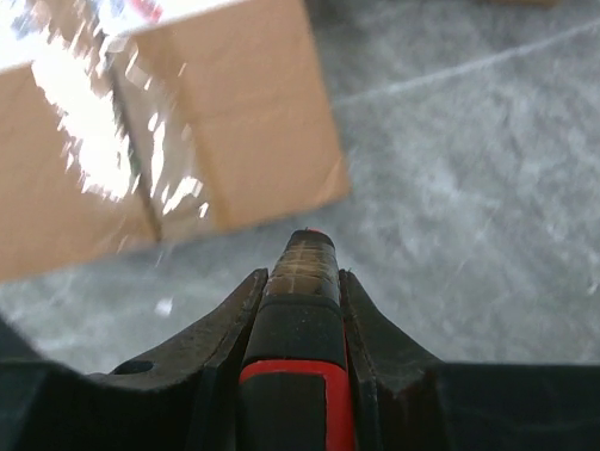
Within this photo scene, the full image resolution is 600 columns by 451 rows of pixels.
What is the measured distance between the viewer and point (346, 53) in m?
0.265

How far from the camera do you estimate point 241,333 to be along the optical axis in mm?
96

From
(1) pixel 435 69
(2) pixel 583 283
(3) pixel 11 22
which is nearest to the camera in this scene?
(3) pixel 11 22

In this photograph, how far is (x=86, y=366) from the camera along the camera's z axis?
0.925 feet

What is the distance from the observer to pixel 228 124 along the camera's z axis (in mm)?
174

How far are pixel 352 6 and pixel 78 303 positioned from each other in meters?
0.232

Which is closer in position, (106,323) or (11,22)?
(11,22)

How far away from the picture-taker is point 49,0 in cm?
16.6

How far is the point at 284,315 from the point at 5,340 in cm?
25.4

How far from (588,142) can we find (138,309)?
0.946 ft

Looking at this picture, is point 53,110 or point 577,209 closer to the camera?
point 53,110

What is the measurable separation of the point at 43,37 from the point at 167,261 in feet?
0.460

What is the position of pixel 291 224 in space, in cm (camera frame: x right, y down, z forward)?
(-0.5, 0.0, 27.6)

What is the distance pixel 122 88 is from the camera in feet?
0.560

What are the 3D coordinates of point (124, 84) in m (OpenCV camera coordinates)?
(-0.063, -0.051, 0.171)

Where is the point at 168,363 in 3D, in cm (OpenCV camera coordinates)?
(-2.2, 2.3, 7.9)

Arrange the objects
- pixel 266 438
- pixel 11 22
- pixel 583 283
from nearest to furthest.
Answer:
1. pixel 266 438
2. pixel 11 22
3. pixel 583 283

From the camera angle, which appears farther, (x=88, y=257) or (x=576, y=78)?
(x=576, y=78)

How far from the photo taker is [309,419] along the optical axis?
7.2cm

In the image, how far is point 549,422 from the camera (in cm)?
3.1

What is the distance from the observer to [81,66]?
16.9cm

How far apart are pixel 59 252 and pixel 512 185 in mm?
243
